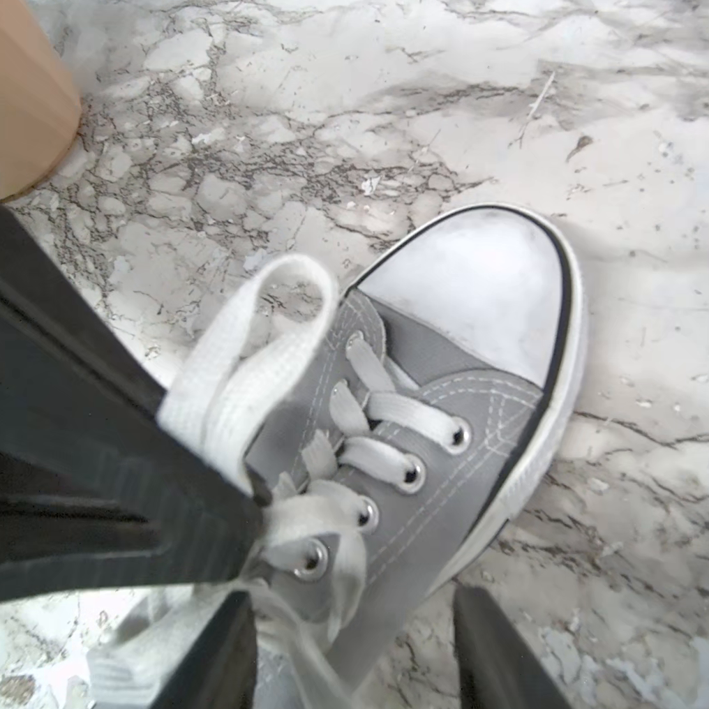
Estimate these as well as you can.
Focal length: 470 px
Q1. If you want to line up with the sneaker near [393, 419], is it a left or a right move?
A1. right

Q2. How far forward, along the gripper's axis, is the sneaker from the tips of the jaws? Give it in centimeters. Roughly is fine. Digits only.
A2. 5

